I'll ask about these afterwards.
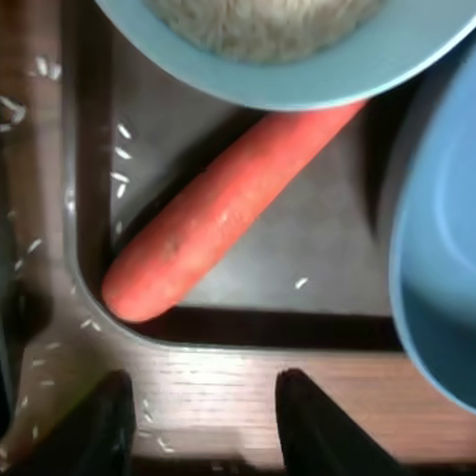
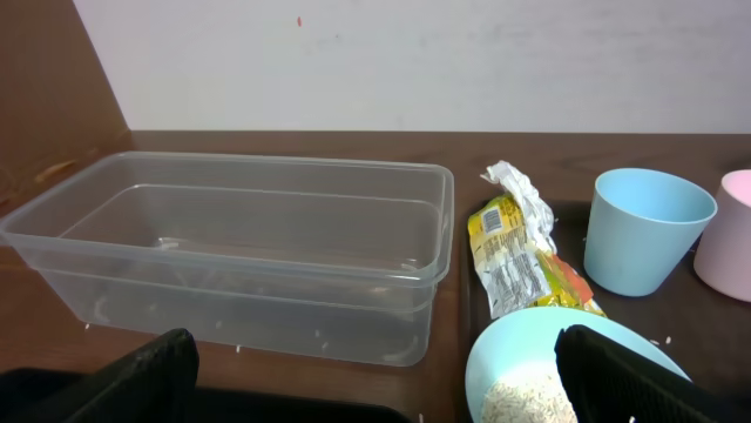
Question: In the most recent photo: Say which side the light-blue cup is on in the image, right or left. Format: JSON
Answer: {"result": "right"}

